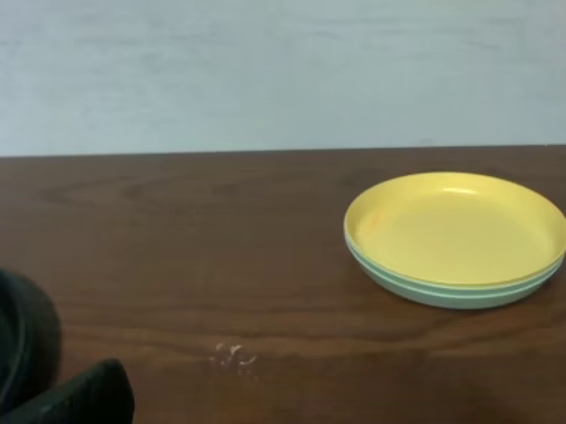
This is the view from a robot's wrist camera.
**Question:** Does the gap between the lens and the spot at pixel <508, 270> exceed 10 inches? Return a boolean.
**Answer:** True

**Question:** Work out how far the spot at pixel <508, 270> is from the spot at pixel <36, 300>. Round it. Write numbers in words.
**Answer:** Fourteen inches.

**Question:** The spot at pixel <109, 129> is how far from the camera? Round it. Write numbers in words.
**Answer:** Twenty-five inches.

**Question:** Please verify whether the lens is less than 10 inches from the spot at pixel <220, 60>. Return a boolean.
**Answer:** False

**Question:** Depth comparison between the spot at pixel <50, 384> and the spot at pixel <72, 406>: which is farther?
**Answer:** The spot at pixel <50, 384>.

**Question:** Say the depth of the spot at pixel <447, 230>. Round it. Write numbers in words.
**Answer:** Seventeen inches.

